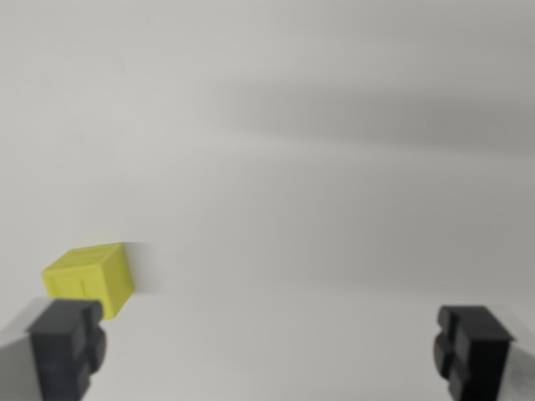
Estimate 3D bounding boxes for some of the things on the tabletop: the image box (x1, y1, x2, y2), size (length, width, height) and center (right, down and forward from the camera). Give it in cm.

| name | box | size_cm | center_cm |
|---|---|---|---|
| yellow block | [43, 243, 134, 319] | [5.6, 5.4, 5.6] | [-16.1, 7.3, 39.8] |

